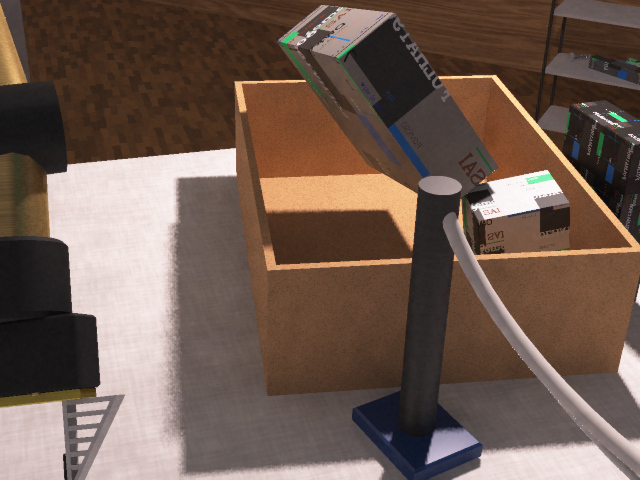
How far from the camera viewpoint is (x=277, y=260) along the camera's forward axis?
956mm

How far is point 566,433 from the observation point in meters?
0.75

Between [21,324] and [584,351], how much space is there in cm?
46.8

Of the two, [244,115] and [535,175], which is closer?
[535,175]

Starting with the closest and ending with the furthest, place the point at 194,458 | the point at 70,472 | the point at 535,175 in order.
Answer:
1. the point at 70,472
2. the point at 194,458
3. the point at 535,175

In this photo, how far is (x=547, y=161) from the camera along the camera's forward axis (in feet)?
3.07

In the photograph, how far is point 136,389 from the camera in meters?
0.78

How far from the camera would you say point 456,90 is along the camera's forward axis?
109.5cm

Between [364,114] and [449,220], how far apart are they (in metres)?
0.23

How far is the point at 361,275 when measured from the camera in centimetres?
73.1

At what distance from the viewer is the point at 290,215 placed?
1.04m

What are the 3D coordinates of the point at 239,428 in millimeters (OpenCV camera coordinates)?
(-62, 146, 742)

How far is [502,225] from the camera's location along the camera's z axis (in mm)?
802

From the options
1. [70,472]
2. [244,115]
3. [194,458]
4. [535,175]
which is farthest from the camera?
[244,115]

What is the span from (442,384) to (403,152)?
196mm

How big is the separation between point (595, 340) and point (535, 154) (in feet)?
0.79

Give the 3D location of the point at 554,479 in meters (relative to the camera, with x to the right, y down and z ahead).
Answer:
(0.172, 0.176, 0.703)

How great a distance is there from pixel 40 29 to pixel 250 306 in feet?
10.61

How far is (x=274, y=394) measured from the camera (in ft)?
2.55

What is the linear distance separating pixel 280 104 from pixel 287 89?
19 mm

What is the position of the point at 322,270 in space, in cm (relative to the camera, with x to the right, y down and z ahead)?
(0.2, 2.3, 72.4)

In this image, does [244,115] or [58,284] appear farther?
[244,115]

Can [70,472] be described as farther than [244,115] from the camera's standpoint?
No
